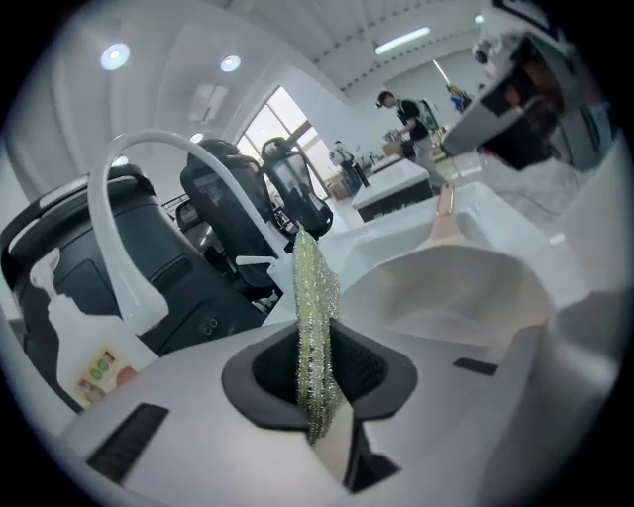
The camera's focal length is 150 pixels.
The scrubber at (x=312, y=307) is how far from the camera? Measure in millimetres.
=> Roughly 89 mm from the viewpoint.
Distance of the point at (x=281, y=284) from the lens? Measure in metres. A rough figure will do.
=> The camera is 0.25 m from the point at (x=281, y=284).
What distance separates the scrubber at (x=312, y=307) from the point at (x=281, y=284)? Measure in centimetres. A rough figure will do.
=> approx 17 cm
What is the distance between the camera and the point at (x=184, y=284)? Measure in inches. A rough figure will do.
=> Roughly 12 in from the viewpoint.
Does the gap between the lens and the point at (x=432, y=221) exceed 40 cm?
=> no
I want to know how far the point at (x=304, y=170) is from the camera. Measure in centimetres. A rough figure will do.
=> Roughly 119 cm from the viewpoint.
